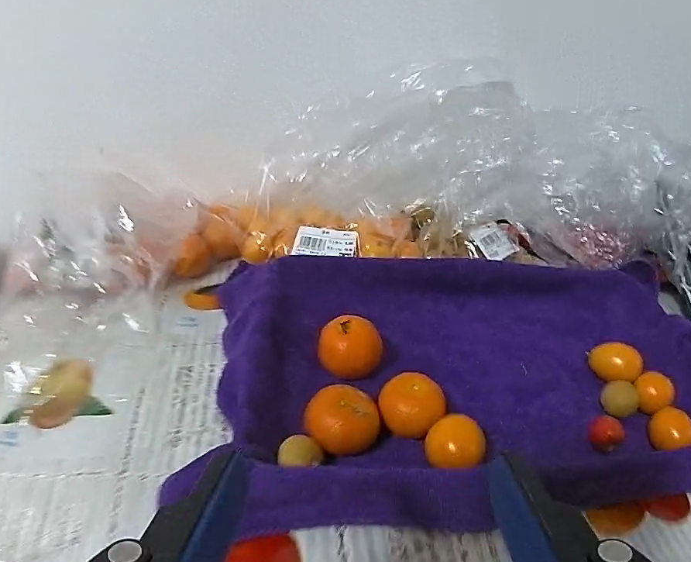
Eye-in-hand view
Q: Find the distance between point column 78, row 39 and the camera.
A: 15.4 inches
B: 32.0 inches
A: A
Q: Tell me if point column 565, row 18 is nearer to the camera than 40 inches.
A: Yes
B: No
A: A
Q: So is point column 430, row 2 further from the camera than 39 inches, would you say?
A: No
B: Yes
A: A
